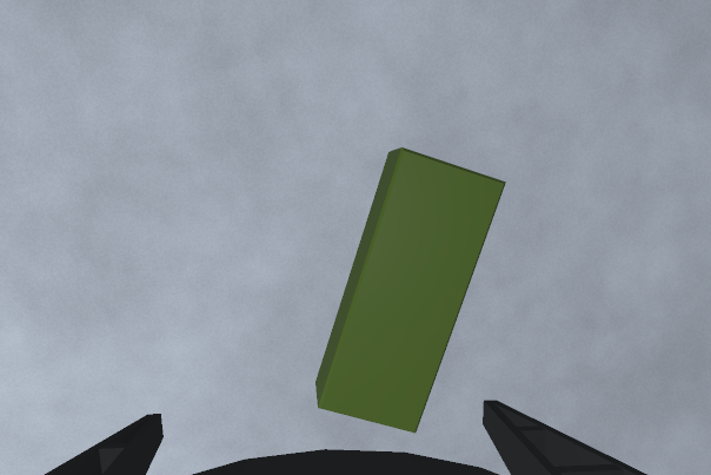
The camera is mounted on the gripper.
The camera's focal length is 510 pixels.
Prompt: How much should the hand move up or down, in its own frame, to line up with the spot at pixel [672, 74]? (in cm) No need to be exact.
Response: Looks like 9 cm up.

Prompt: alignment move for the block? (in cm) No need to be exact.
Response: Move 3 cm to the right and 1 cm up to align with the block.

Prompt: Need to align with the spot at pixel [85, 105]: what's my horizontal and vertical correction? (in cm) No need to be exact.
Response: The offset is 9 cm to the left and 8 cm up.

